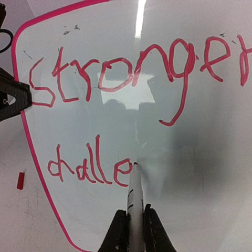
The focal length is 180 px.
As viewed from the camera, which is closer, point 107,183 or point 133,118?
point 133,118

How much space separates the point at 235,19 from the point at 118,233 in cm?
15.1

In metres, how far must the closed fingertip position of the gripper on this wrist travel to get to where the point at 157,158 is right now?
0.06

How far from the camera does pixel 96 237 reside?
0.652 feet

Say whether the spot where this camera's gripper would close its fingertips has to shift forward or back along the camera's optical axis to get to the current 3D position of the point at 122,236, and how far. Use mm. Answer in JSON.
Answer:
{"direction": "back", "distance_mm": 27}

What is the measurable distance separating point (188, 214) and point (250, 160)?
8.0cm

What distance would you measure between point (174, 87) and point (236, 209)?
0.447 ft

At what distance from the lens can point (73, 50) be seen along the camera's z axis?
13.3 cm

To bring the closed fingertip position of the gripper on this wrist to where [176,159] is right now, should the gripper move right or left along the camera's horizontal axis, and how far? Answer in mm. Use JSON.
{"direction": "right", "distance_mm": 34}

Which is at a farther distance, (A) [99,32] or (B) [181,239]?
(B) [181,239]

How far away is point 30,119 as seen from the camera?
16.4cm

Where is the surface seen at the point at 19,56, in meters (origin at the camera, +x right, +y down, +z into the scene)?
(-0.103, -0.066, 0.145)

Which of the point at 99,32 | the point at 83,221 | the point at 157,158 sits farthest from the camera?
the point at 83,221

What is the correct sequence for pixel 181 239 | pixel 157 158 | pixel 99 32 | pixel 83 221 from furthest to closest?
pixel 83 221, pixel 181 239, pixel 157 158, pixel 99 32

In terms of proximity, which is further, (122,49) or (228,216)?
(228,216)

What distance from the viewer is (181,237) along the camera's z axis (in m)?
0.17

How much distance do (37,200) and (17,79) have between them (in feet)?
0.89

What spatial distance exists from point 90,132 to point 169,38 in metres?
0.10

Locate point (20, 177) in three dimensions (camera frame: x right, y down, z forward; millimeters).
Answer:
(-246, 118, 361)

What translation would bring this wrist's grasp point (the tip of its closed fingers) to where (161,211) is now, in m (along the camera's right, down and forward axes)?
(0.027, 0.033, 0.069)

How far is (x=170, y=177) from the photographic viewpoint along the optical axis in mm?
148

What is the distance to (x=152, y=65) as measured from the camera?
0.12 meters

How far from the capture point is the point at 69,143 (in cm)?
16.1

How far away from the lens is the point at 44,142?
0.17m

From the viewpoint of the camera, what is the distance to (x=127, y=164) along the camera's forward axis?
0.505 feet

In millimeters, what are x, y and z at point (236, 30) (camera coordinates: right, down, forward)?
(79, -70, 101)

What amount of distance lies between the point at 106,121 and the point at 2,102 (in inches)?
5.31
